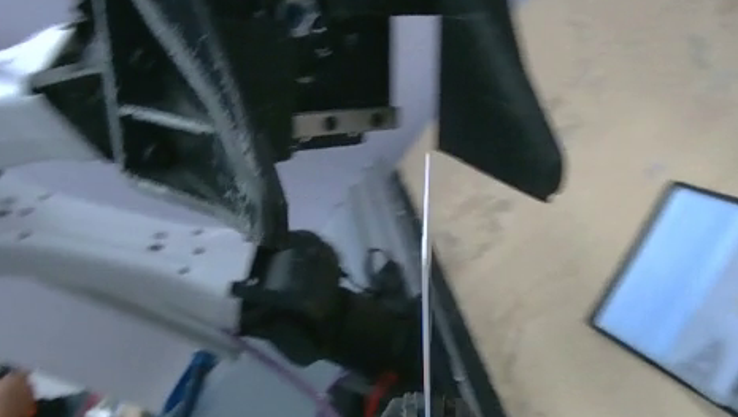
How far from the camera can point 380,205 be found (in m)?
0.762

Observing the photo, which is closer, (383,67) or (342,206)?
(383,67)

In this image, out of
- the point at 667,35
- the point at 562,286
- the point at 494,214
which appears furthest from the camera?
the point at 494,214

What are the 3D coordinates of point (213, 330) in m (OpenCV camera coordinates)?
(-0.121, 0.097, 0.554)

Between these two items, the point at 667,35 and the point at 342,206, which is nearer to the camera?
the point at 667,35

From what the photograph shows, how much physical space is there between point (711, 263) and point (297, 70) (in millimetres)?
244

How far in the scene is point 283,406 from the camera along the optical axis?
29.45 inches

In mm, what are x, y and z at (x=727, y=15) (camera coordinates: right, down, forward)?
(243, -132, 447)

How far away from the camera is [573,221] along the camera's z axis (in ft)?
1.584

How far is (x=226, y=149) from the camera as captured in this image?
7.17 inches

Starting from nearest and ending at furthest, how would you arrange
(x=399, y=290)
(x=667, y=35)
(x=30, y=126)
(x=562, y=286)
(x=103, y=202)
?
(x=30, y=126)
(x=562, y=286)
(x=667, y=35)
(x=399, y=290)
(x=103, y=202)

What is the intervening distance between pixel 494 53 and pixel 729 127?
250 mm

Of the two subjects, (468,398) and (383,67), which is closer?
(383,67)

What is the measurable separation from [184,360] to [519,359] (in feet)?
2.451

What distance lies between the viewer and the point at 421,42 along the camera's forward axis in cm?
75.0

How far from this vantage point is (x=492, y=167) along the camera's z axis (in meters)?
0.229

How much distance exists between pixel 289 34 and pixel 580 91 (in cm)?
36.5

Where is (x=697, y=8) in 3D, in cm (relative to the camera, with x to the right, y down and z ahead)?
(23.7, -14.5, 47.9)

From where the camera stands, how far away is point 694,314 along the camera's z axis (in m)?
0.346

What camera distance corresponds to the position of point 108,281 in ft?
1.690

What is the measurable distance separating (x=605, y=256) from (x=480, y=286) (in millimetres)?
128

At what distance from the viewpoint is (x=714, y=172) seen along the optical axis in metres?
0.394

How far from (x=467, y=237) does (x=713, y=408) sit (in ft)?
0.965
